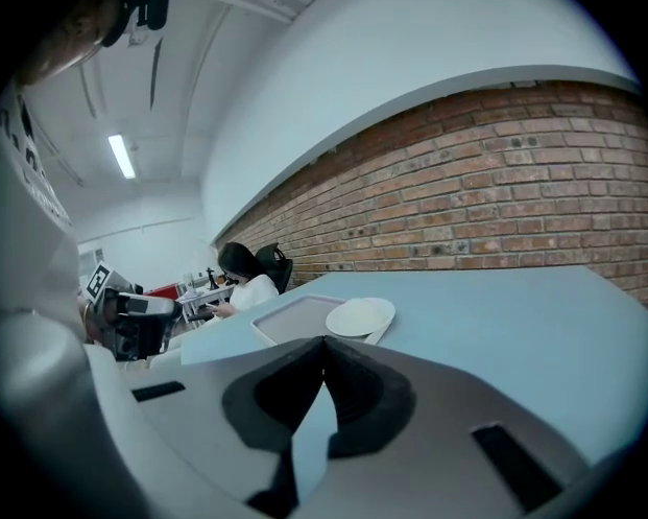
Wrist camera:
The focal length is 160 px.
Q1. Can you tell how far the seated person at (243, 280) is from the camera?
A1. 88.9 cm, roughly.

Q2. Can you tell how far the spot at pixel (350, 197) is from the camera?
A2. 77.8 cm, roughly.

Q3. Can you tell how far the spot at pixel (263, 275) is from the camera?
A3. 90.1 cm, roughly.

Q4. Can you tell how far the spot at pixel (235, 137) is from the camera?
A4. 124.6 cm, roughly.

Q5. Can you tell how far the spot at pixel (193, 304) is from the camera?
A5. 104.2 cm, roughly.

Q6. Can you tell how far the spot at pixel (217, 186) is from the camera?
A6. 189.8 cm, roughly.

